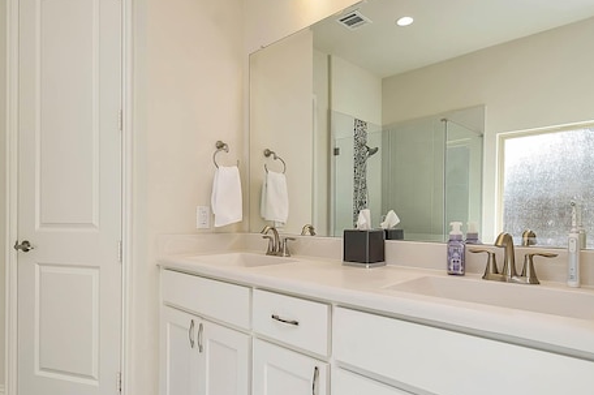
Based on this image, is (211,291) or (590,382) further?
(211,291)

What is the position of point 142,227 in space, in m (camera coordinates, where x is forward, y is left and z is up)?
(1.76, 0.73, -0.14)

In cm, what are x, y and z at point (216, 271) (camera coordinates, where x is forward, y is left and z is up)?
(142, 31, -28)

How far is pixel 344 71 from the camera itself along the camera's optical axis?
1.85 m

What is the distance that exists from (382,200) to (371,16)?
2.62 ft

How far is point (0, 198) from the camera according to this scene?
2.02 metres

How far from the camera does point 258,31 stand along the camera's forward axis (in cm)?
225

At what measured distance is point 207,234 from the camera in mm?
2044

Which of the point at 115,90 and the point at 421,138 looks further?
the point at 115,90

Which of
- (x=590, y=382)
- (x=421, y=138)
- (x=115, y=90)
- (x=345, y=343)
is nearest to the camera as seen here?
(x=590, y=382)

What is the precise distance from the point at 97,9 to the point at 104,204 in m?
0.96

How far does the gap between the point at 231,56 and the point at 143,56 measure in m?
0.58

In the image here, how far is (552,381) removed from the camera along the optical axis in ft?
2.32

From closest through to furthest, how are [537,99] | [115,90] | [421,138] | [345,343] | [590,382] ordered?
[590,382] < [345,343] < [537,99] < [421,138] < [115,90]

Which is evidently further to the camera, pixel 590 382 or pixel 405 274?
pixel 405 274

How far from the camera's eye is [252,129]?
227 cm

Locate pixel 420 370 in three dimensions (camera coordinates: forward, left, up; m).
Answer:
(0.87, -0.28, -0.40)

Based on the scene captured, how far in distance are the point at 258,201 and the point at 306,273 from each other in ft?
3.10

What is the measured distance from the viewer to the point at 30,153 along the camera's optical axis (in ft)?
6.44

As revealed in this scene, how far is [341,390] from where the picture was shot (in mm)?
1012

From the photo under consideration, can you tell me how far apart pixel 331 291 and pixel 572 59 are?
1.01 m

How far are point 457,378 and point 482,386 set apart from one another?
0.05 metres

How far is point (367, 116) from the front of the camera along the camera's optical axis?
67.9 inches
